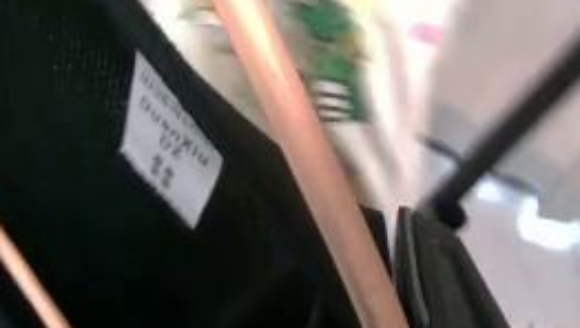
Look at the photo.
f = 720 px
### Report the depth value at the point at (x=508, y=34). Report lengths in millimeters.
The point at (x=508, y=34) sits about 1319 mm away.

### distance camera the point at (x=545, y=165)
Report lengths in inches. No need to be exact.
Approximately 60 in.

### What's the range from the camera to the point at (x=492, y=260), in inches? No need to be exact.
Approximately 58 in.

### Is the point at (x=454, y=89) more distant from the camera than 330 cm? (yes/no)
no

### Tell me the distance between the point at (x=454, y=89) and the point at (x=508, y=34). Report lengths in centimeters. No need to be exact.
Estimated: 16 cm.

